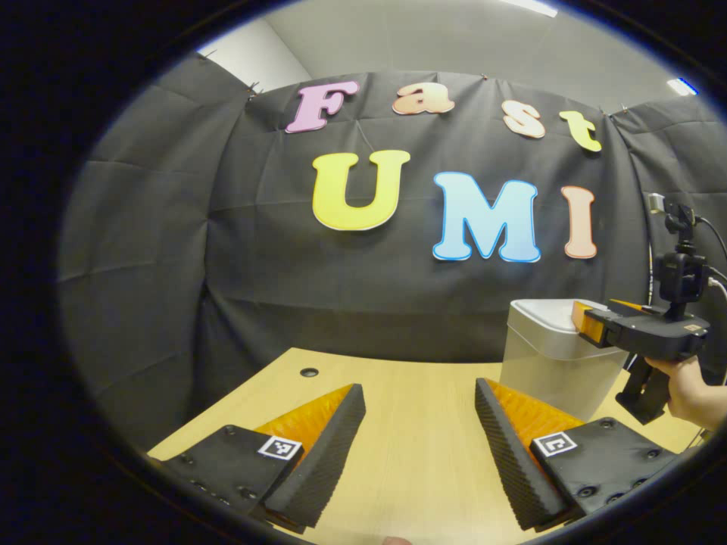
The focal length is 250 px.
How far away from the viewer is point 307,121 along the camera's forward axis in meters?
0.81

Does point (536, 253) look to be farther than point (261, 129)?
No

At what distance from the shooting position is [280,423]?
0.10 metres

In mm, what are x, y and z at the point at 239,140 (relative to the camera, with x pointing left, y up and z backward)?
(617, 685, -864)

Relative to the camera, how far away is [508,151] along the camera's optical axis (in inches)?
25.71

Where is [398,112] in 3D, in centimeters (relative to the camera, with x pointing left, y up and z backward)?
(-9.5, 69.1, -72.5)

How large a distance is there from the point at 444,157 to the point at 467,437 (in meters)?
0.91

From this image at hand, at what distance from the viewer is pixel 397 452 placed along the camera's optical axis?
346 mm

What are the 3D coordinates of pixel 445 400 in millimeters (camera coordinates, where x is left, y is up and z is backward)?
(-196, -375, -516)

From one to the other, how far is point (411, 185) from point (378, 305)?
0.46 meters

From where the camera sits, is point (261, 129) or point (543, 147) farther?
point (261, 129)

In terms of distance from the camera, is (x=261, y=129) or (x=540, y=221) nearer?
(x=540, y=221)

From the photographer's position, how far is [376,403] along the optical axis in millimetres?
529

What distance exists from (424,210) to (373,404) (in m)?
0.66

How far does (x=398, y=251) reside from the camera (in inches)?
29.72

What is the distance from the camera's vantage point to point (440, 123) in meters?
0.70

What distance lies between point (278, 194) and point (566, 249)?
3.499ft

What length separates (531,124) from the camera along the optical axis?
61.6 cm

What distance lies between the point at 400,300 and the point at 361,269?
0.17 m

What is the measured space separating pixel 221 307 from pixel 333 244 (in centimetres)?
60.0

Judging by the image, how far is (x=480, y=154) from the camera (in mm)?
676
